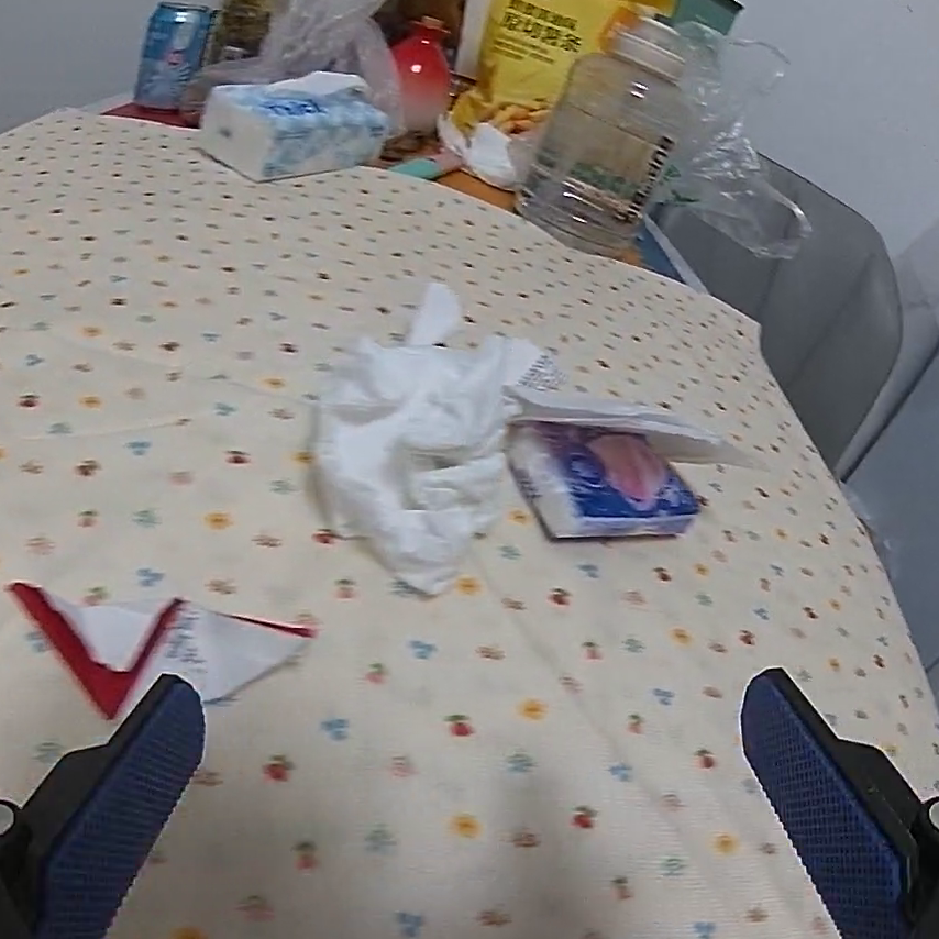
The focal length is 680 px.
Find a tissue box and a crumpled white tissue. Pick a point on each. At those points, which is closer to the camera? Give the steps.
Tissue box: pixel (295, 126), depth ~ 44.5 cm
Crumpled white tissue: pixel (427, 445), depth ~ 22.1 cm
Depths: 22.1 < 44.5
Closer: crumpled white tissue
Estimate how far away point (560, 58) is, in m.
0.68
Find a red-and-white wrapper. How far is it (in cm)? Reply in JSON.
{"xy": [141, 649], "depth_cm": 16.8}
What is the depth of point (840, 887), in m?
0.07
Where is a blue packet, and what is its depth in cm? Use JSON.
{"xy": [608, 484], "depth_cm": 28.0}
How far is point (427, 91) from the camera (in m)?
0.67
